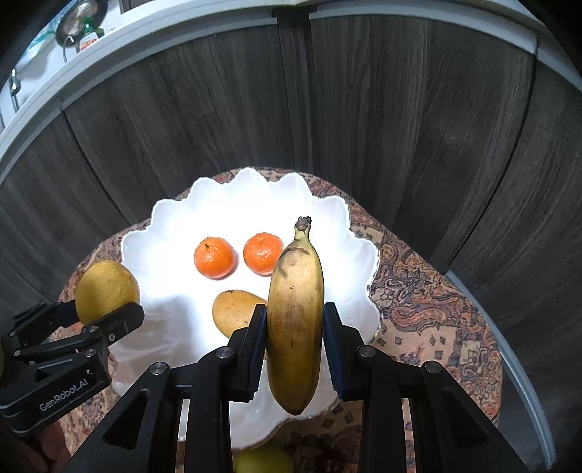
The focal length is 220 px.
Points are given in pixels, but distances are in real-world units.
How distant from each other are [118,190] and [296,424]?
46.5cm

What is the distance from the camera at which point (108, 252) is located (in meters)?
0.304

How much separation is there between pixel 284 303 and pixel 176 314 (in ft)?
0.597

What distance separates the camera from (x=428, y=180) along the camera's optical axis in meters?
0.243

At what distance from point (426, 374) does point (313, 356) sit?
0.053 m

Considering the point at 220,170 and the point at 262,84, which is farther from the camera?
the point at 220,170

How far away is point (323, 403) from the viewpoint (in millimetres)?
117

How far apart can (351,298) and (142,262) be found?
24.0 centimetres

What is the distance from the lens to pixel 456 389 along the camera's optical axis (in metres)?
0.048

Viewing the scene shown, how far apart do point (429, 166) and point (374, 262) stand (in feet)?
0.541

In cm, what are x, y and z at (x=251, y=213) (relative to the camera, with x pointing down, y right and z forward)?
(-4.5, -5.2, 27.0)

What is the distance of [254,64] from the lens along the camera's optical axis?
0.292 metres

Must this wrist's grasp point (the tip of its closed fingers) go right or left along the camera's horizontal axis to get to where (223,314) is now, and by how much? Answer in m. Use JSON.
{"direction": "left", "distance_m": 0.062}

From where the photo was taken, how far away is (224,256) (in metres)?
0.231

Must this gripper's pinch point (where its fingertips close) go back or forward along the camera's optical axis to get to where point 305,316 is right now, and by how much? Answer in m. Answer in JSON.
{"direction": "back", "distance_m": 0.027}

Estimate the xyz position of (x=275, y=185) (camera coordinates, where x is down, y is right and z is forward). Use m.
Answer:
(-0.074, -0.021, 0.252)

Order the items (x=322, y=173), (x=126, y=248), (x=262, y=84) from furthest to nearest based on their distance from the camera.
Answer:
(x=322, y=173) > (x=262, y=84) > (x=126, y=248)

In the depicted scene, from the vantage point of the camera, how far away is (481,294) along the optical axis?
227 millimetres

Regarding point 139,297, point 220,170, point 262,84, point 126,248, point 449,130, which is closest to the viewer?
point 139,297

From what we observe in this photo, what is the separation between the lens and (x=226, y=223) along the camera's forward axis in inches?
10.78

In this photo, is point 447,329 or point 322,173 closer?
point 447,329

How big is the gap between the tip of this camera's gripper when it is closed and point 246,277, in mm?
129

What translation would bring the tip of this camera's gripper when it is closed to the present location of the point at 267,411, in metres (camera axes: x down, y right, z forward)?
(0.086, -0.021, 0.010)

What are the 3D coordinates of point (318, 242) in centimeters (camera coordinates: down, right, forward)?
(-0.8, 2.5, 23.3)

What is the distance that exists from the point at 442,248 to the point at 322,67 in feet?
1.157

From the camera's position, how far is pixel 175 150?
1.125ft
